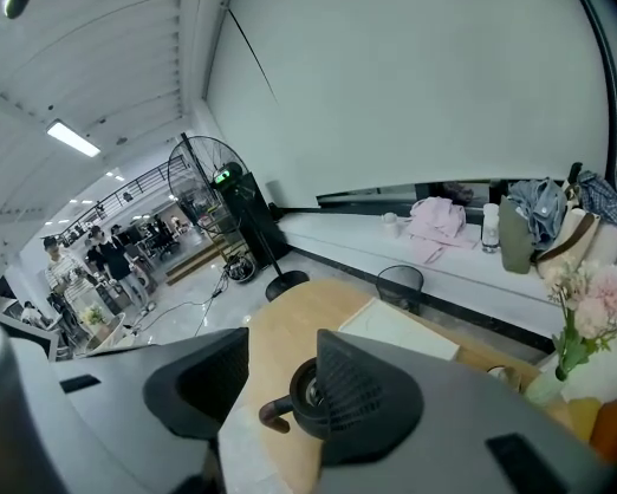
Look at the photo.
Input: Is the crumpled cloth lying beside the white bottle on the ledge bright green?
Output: No, it's pink.
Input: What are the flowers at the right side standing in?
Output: A pale vase.
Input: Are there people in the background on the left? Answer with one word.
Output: Yes
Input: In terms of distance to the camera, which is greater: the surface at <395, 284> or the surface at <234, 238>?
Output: the surface at <234, 238>
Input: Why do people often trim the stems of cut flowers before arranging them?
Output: A fresh cut helps the stems take up water so the flowers last longer.
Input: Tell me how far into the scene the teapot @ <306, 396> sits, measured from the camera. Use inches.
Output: ~7.4 in
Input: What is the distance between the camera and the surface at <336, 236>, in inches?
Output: ~48.6 in
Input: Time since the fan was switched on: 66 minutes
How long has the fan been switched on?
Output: The fan has been on for 66 minutes.
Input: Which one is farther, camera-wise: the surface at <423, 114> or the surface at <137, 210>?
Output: the surface at <137, 210>
